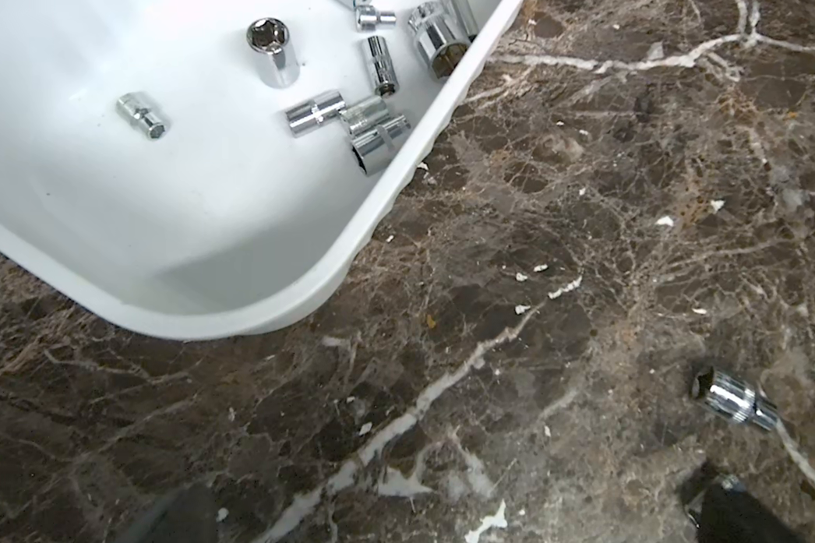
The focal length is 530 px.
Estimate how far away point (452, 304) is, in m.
0.219
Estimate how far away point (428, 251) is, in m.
0.226
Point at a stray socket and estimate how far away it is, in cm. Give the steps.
Pixel: (733, 402)
Endpoints: (694, 378), (780, 423)
Size in the image = √((780 − 694)² + (423 − 378)²) = 97 px
Real size ≈ 3.9 cm
Depth = focal length × real size ÷ size in the image = 530 × 3.9 ÷ 97 = 21.3 cm
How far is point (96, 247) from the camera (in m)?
0.198
